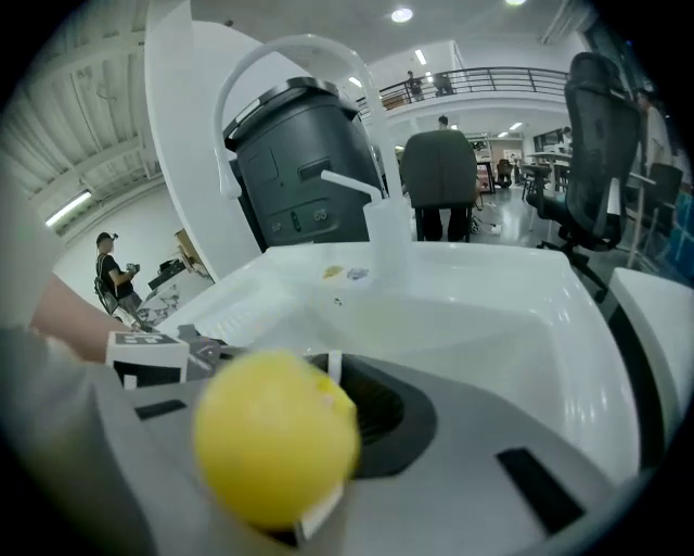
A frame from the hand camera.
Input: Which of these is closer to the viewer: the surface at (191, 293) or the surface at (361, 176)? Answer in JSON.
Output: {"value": "surface at (361, 176)"}
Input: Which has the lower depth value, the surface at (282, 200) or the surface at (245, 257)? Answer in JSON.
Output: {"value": "surface at (282, 200)"}
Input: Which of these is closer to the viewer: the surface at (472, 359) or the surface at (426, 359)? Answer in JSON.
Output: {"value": "surface at (472, 359)"}
